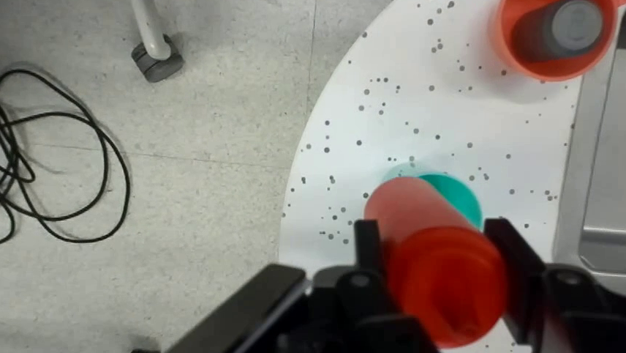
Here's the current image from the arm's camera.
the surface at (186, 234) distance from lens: 93cm
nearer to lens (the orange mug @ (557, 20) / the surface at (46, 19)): the orange mug @ (557, 20)
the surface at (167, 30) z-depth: 87cm
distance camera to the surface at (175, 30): 87cm
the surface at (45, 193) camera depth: 93cm
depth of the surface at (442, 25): 30cm
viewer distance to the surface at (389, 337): 9cm
